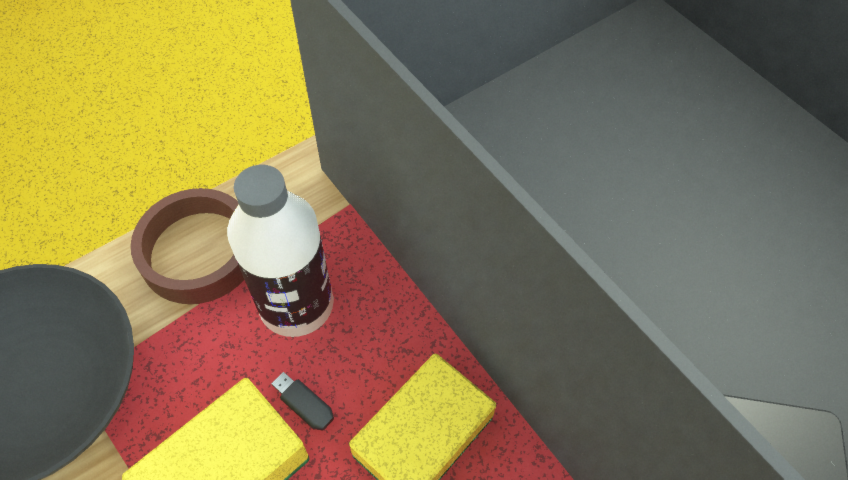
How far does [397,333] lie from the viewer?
21.96 inches

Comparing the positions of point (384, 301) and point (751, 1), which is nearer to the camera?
point (384, 301)

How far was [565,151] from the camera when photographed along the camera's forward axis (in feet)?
2.129

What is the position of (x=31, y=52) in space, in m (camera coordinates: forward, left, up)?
(1.570, 0.832, 0.398)

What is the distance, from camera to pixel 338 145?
1.843 feet

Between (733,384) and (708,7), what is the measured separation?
372 mm

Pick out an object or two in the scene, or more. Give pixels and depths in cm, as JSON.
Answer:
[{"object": "plug", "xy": [304, 402], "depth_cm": 52.0}]

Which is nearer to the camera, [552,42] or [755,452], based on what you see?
[755,452]

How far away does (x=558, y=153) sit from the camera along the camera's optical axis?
0.648 m

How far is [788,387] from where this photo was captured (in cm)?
53.7

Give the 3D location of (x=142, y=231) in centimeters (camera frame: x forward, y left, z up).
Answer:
(57.5, 21.9, 0.7)

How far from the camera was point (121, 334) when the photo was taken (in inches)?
20.79

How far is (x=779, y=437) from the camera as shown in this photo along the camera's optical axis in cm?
50.9

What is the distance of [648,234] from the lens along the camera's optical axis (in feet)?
1.983

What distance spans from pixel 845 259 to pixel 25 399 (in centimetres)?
63.2

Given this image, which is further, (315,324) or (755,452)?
(315,324)

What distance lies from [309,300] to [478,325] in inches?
4.70

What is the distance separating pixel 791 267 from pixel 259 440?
0.428 meters
